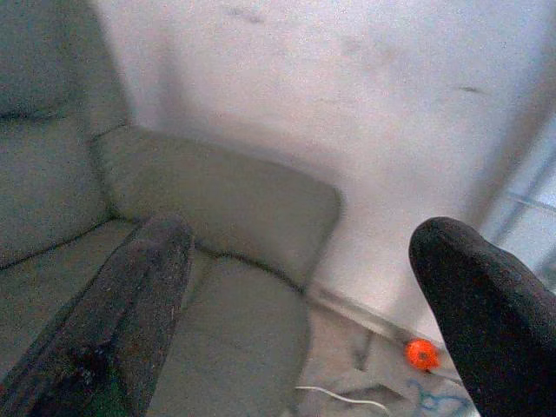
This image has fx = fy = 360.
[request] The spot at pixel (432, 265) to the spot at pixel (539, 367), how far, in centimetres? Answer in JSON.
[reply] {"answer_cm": 3.2}
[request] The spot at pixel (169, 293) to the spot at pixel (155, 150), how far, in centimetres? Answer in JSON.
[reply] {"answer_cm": 84.2}
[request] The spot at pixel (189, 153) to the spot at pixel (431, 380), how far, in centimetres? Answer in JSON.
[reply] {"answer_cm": 98.9}
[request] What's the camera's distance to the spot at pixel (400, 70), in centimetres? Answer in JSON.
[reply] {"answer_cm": 91.9}
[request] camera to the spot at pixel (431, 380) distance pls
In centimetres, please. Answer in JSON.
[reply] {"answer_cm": 109.1}
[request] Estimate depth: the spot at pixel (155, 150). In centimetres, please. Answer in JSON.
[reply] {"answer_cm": 86.0}
